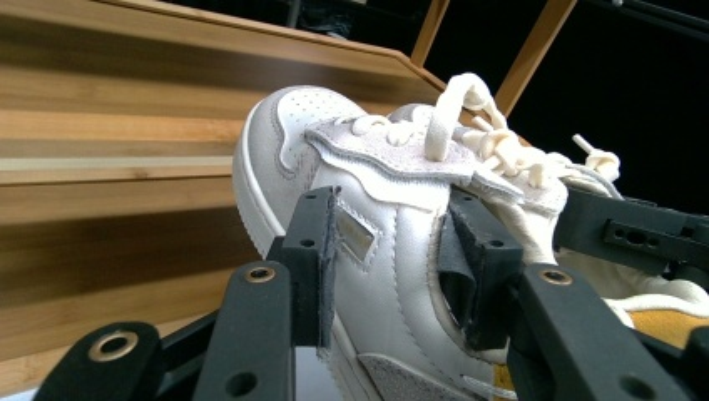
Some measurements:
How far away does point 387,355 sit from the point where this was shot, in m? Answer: About 0.086 m
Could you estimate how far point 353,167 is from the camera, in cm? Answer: About 10.6 cm
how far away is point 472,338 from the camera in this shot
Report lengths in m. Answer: About 0.078 m
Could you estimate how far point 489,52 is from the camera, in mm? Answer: About 1301 mm
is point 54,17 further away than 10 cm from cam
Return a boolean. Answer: True
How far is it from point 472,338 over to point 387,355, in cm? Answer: About 2.0 cm
